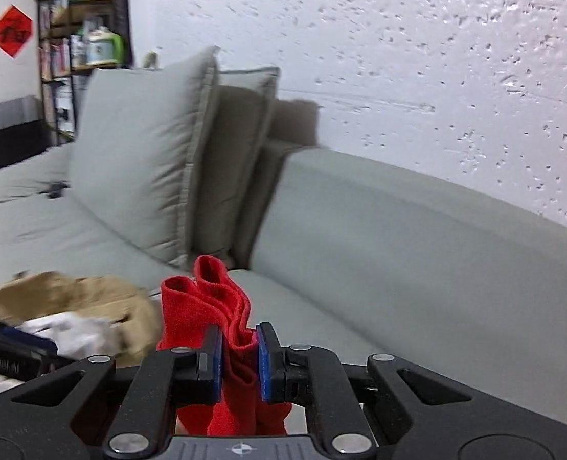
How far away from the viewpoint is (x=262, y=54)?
915mm

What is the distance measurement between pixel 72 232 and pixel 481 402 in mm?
1026

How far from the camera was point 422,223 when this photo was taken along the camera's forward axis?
1.926ft

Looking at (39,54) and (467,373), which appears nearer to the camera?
(467,373)

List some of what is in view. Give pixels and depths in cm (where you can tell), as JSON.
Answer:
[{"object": "red garment", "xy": [206, 301]}, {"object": "red paper square", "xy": [8, 31], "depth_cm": 190.1}, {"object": "tall back cushion", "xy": [146, 159], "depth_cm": 78.8}, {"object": "rough white wall", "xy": [442, 35], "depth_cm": 57.2}]

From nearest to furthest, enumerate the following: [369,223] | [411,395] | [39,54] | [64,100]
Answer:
[411,395]
[369,223]
[64,100]
[39,54]

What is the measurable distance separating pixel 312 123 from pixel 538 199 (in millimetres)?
521

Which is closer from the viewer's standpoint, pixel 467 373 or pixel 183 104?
pixel 467 373

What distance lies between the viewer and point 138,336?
501 millimetres

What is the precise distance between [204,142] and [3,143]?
2.17m

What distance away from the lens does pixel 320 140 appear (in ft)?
2.81

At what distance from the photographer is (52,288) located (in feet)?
1.81

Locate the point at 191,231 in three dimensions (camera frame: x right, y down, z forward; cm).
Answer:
(-20.6, 0.2, 85.0)

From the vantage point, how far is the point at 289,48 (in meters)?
0.84

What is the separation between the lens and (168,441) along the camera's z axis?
55 millimetres

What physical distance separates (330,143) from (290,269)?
0.955 ft

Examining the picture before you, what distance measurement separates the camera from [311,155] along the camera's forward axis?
785 millimetres

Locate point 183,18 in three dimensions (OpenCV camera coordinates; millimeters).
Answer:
(-322, -719, 1127)
